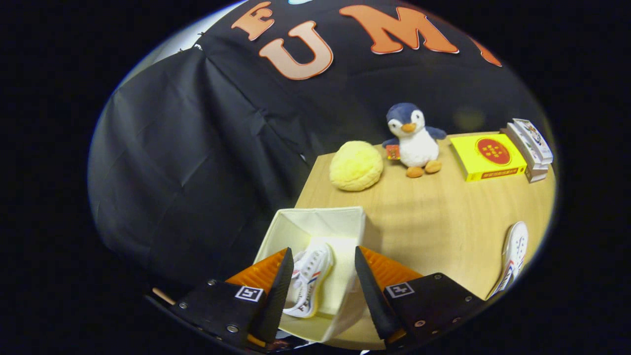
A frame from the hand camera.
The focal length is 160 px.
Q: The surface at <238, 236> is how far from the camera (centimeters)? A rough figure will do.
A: 72cm
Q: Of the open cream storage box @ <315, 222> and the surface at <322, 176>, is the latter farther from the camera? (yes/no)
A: Yes
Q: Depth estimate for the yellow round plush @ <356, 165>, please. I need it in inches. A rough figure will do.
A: 16in
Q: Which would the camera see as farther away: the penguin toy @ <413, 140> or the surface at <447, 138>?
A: The surface at <447, 138>
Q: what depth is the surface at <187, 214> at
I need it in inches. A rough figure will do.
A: 21in
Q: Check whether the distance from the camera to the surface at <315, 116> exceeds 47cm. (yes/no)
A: Yes
